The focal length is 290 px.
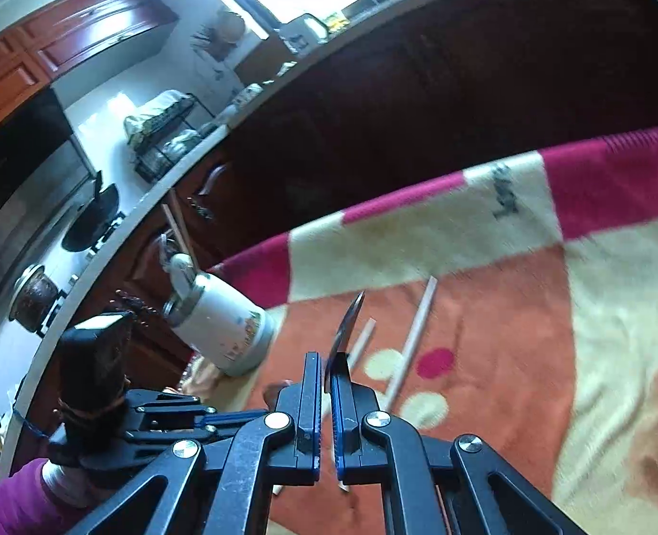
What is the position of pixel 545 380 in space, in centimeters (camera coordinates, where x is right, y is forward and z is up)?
(15.3, 15.4, -7.5)

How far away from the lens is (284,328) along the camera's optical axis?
1.252 feet

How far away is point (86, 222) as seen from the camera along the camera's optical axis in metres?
0.774

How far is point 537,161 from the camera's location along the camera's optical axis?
217 mm

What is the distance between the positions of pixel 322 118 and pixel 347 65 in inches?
8.98

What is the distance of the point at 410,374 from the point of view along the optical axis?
23.1cm

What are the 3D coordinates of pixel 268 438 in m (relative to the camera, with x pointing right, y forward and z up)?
(-0.016, 0.069, -0.046)

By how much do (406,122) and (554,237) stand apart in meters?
0.786

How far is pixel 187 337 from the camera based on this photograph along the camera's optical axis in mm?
325

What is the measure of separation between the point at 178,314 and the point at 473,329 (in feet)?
1.027

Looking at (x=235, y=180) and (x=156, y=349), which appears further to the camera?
(x=235, y=180)

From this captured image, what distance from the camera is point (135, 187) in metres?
1.246

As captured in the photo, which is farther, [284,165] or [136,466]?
[284,165]

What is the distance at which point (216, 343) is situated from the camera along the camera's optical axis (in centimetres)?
33.3

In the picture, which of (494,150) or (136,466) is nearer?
(136,466)

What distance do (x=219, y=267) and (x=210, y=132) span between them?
1.171 meters

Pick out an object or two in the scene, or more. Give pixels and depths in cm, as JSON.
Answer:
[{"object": "rack", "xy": [160, 138], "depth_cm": 126.0}]

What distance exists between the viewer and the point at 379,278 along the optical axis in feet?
1.060
